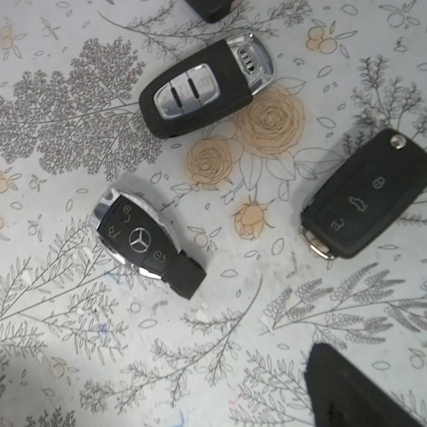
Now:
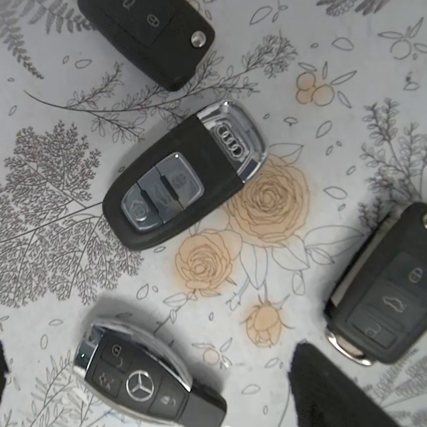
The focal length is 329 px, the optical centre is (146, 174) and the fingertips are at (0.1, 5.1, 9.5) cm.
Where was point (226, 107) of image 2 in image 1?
[249, 38]
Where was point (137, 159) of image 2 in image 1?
[173, 66]
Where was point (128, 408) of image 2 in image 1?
[126, 259]
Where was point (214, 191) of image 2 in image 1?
[228, 97]
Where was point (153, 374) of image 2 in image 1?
[152, 232]
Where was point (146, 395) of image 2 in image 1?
[143, 248]
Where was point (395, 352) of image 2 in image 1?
[355, 247]
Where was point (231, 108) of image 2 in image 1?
[253, 40]
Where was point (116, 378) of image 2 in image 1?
[122, 231]
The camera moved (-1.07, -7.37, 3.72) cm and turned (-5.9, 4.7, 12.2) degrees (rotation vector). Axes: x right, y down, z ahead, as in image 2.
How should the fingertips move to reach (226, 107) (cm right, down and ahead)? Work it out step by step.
In image 1: (249, 38)
Lens distortion: small
With the camera's turn undone = (249, 38) rotated by (5.9, -4.7, -12.2) degrees = (189, -17)
Parallax in y = -17 - 107 = -124 px
Pixels from centre = -17 - 174 = -191 px
Depth = (focal length × move down - pixels from centre × move ahead) / parallax = (329 × (-7.37) - (-191) × 3.72) / (-124) = (-2424.73 - (-710.52)) / (-124) = -1714.21 / (-124) = 13.8 cm
Right of the camera ≈ 3.4 cm
Down from the camera ≈ -2.6 cm
From the fingertips = (right, down, depth) - fingertips = (3.4, -2.6, 13.8) - (0.1, 5.1, 9.5) = (3.3, -7.7, 4.3) cm
Between the fingers? no
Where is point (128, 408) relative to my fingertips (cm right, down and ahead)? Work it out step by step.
In image 1: (126, 259)
Lens distortion: small
With the camera's turn undone = (126, 259) rotated by (5.9, -4.7, -12.2) degrees = (114, 229)
Parallax in y = 229 - 408 = -179 px
Pixels from centre = 229 - 174 = 55 px
Depth = (focal length × move down - pixels from centre × move ahead) / parallax = (329 × (-7.37) - 55 × 3.72) / (-179) = (-2424.73 - 204.6) / (-179) = -2629.33 / (-179) = 14.7 cm
Right of the camera ≈ -0.8 cm
Down from the camera ≈ 9.8 cm
From the fingertips = (right, down, depth) - fingertips = (-0.8, 9.8, 14.7) - (0.1, 5.1, 9.5) = (-0.9, 4.7, 5.2) cm
Between the fingers? no
